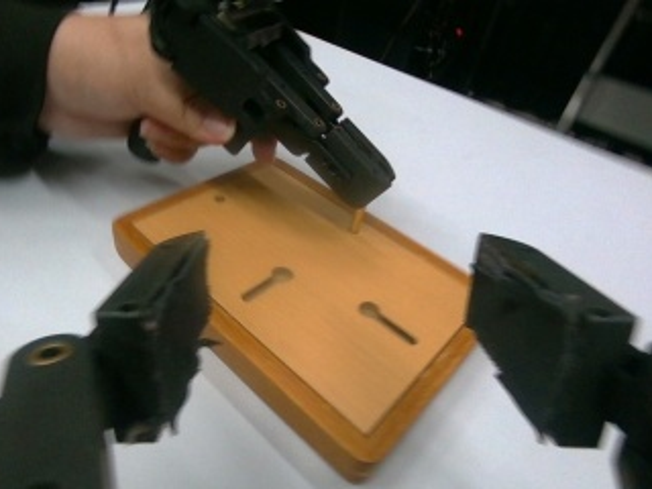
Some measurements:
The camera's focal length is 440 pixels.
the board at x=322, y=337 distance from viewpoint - 19.1 cm
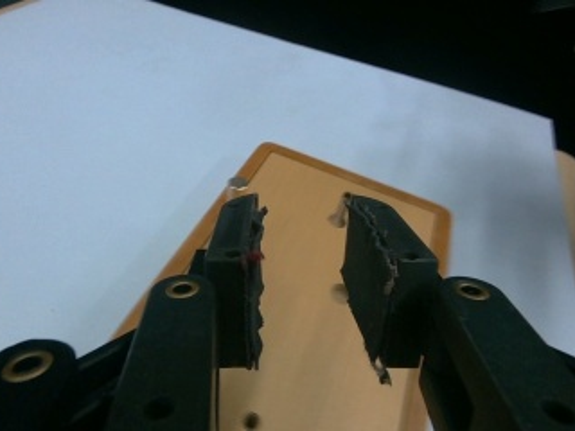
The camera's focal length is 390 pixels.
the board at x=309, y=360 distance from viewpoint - 15.7 cm
